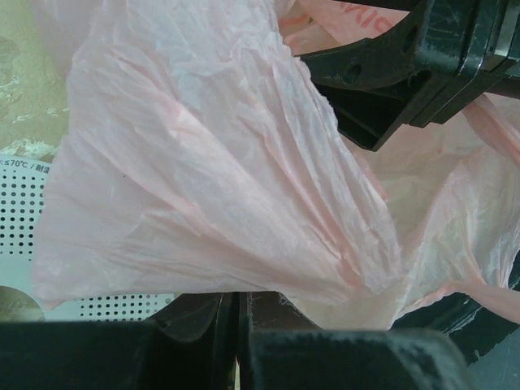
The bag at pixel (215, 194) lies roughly 58 millimetres from the fingertips.
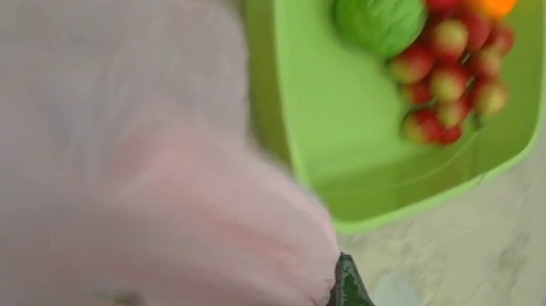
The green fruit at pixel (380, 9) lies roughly 337 millimetres from the fingertips.
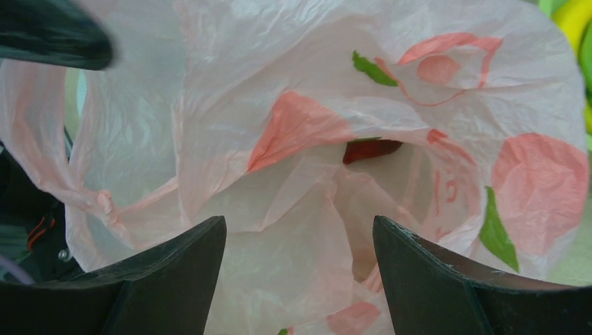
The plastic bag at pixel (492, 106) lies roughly 144 millimetres from the fingertips.
